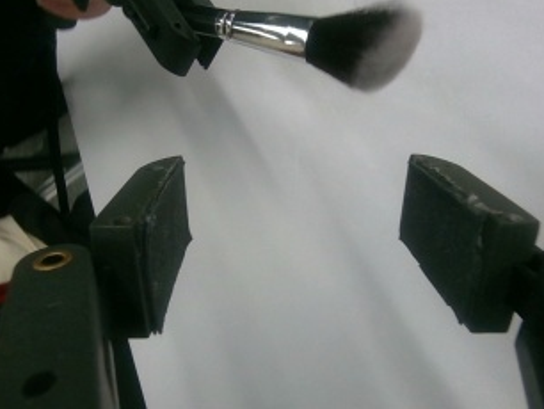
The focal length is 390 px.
Q: With only leftward moves allowed in the camera's view, which of the brush at (356, 43) or the silver ferrule at (269, 31) should be moved to close the gap between them?
A: the brush
Q: Copying the photo's arrangement of the silver ferrule at (269, 31) and the brush at (356, 43) onto a shelf, which side would the silver ferrule at (269, 31) occupy, right or left?
A: left
